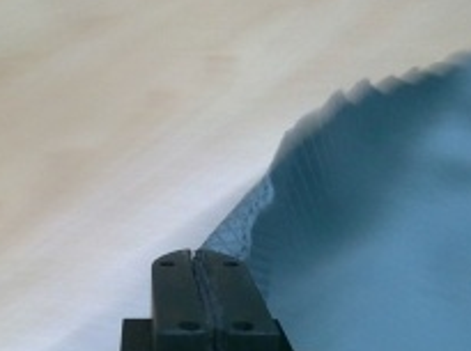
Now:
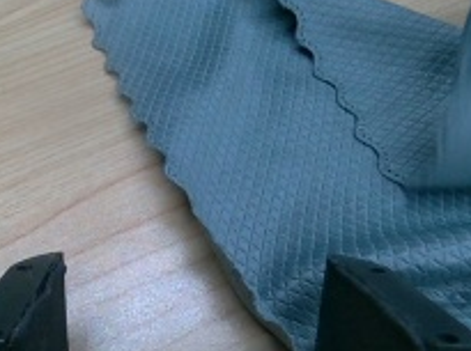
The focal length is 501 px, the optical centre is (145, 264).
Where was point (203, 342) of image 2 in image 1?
out of view
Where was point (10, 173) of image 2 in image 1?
out of view
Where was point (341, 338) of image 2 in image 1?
on the gripper
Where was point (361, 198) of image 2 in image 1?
out of view
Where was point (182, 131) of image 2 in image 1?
out of view
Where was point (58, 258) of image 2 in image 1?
on the gripper
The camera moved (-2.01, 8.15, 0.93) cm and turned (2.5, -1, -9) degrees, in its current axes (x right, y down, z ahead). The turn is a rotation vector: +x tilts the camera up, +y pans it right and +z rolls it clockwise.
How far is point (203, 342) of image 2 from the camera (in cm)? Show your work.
Match in image 1: out of view, so can't triangulate
Depth by eye ≈ 10.9 cm
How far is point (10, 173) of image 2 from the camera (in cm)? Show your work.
Match in image 1: out of view, so can't triangulate
Depth by eye ≈ 13.3 cm
